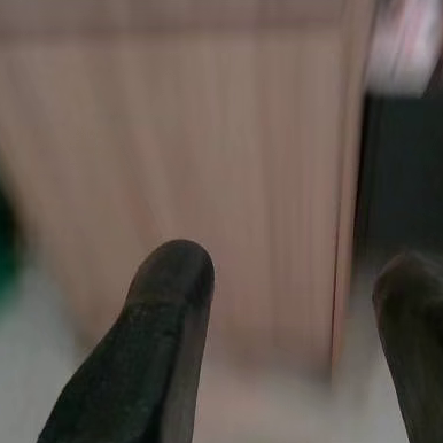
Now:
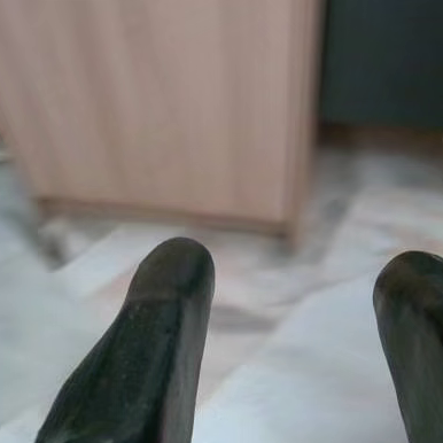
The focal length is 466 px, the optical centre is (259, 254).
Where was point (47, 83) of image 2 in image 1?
[97, 221]
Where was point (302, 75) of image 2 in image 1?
[341, 227]
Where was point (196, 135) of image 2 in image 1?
[236, 273]
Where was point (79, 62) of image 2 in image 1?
[127, 207]
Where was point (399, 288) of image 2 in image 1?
on the gripper
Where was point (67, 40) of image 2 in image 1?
[117, 189]
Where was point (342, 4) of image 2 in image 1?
[381, 148]
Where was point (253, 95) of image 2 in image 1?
[292, 243]
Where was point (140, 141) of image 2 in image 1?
hidden
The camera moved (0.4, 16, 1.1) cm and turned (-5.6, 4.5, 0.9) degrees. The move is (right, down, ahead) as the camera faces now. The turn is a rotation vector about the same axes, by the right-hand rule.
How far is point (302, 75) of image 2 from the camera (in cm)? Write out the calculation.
In image 1: (341, 227)
Lens distortion: small
Corrected for the turn = (341, 227) rotated by (5.6, -4.5, -0.9) degrees = (304, 180)
Parallax in y = 180 - 75 = 105 px
Pixels from centre = 180 - 254 = -74 px
Depth = (focal length * move down - pixels from centre * move ahead) / parallax = (466 * 16 - (-74) * 1.1) / 105 = (7456 - (-81.4)) / 105 = 7537.4 / 105 = 71.8 cm
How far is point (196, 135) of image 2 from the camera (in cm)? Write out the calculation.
In image 1: (236, 273)
Lens distortion: small
Corrected for the turn = (236, 273) rotated by (5.6, -4.5, -0.9) degrees = (199, 228)
Parallax in y = 228 - 135 = 93 px
Pixels from centre = 228 - 254 = -26 px
Depth = (focal length * move down - pixels from centre * move ahead) / parallax = (466 * 16 - (-26) * 1.1) / 93 = (7456 - (-28.6)) / 93 = 7484.6 / 93 = 80.5 cm
